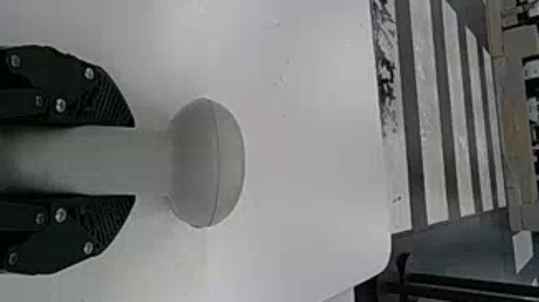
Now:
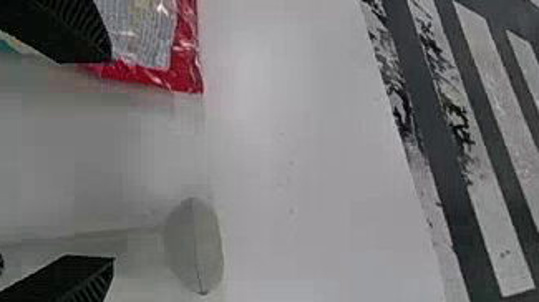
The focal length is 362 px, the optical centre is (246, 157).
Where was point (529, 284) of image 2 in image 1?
[408, 226]
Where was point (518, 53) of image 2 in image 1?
[445, 21]
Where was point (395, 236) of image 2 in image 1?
[359, 172]
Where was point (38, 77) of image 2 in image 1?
out of view
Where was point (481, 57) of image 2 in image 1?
[417, 17]
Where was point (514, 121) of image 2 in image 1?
[429, 85]
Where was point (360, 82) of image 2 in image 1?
[351, 2]
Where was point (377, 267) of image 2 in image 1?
[341, 201]
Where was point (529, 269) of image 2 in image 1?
[411, 213]
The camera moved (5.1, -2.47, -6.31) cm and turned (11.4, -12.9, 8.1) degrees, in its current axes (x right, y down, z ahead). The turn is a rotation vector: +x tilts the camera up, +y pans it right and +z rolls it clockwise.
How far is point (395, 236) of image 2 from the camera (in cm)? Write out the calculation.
Match in image 1: (359, 172)
Lens distortion: small
With the camera's turn undone = (359, 172) rotated by (-11.4, 12.9, -8.1) degrees = (468, 227)
Parallax in x = 468 − 395 = 73 px
Pixels from centre = 468 − 246 = 222 px
Depth = (focal length × move right − pixels from centre × move ahead) / parallax = (362 × 5.1 − 222 × (-6.31)) / 73 = (1846.2 − (-1400.82)) / 73 = 3247.02 / 73 = 44.5 cm
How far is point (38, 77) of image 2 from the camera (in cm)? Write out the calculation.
Match in image 1: out of view, so can't triangulate
Depth by eye ≈ 29.2 cm
